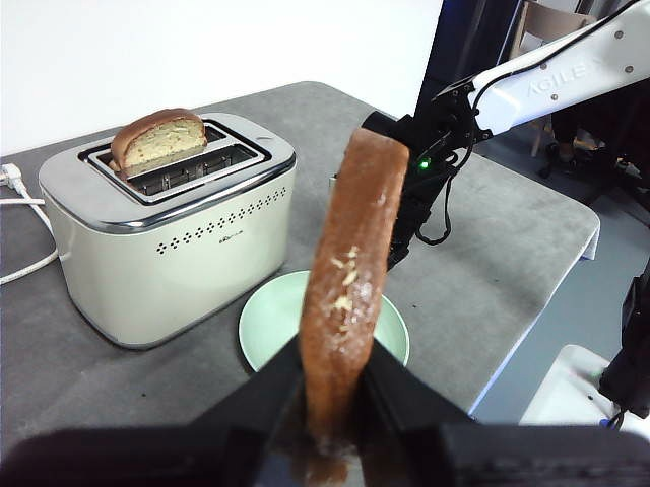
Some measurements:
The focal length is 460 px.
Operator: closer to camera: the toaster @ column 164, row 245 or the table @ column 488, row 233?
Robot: The toaster.
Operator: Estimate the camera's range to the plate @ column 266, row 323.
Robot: 55.1 centimetres.
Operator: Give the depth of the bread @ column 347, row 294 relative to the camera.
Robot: 9.4 centimetres.
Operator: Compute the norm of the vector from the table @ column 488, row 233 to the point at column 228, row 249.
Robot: 48.1 centimetres.
